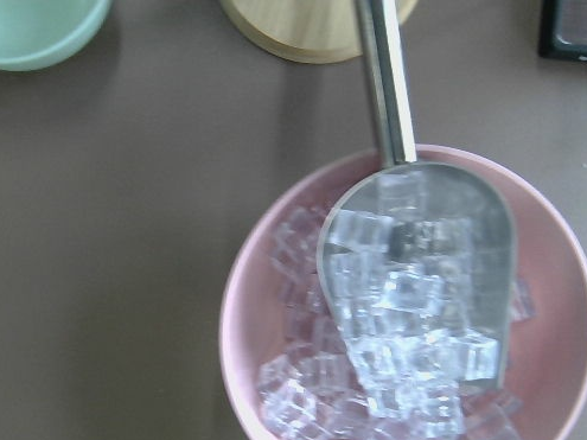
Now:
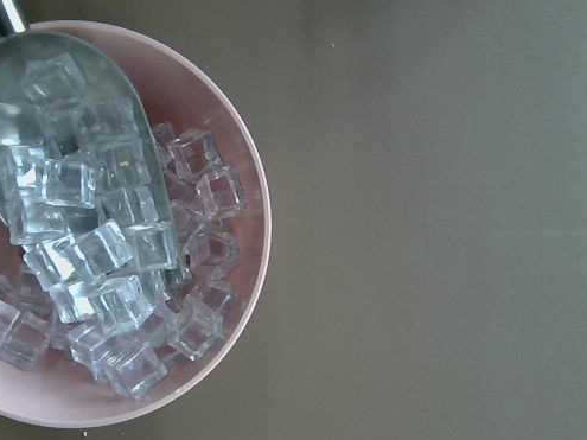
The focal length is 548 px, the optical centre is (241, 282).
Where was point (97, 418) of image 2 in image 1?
out of view
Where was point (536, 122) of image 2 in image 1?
out of view
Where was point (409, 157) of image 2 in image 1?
out of view
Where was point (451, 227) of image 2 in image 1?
out of view
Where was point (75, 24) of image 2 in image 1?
[442, 150]
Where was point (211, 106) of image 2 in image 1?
[535, 231]
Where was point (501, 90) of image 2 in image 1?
out of view
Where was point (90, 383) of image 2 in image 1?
out of view
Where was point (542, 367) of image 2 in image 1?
out of view
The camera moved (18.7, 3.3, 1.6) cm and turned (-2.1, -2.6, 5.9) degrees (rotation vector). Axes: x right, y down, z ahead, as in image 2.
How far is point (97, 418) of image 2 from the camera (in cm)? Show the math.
Match in image 1: out of view, so can't triangulate
Estimated depth ≈ 27.4 cm
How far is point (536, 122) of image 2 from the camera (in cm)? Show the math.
Match in image 1: out of view, so can't triangulate
Estimated depth ≈ 35.5 cm
